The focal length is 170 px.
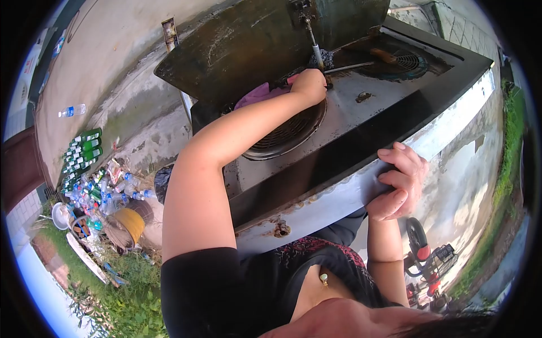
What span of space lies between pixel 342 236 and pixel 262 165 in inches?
14.20

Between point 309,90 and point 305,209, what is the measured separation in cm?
21.2

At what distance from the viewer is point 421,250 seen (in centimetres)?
82.3

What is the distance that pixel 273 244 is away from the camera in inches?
8.54

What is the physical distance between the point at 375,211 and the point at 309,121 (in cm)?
22.9

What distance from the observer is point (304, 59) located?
16.15 inches

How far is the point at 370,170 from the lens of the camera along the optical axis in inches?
6.60

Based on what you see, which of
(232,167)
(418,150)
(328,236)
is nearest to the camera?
(418,150)

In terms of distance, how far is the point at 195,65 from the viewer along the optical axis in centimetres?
27.0

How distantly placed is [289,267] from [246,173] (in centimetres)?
20.5

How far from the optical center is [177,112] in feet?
2.939

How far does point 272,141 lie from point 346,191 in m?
0.215

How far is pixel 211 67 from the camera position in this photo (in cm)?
29.6

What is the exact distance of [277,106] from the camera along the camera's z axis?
254mm

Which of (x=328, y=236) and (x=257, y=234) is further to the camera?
(x=328, y=236)

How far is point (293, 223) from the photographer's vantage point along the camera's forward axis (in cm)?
20.0

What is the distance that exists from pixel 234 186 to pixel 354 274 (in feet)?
0.886

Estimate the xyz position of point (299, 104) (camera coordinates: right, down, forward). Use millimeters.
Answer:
(52, -116, 277)

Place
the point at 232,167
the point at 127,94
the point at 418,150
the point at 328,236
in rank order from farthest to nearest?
the point at 127,94, the point at 328,236, the point at 232,167, the point at 418,150

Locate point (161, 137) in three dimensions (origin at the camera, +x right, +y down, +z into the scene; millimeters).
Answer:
(-693, -225, 965)

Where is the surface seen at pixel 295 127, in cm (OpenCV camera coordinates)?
(5.6, -9.1, 34.9)

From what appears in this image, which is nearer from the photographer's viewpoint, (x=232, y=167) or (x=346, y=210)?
(x=346, y=210)
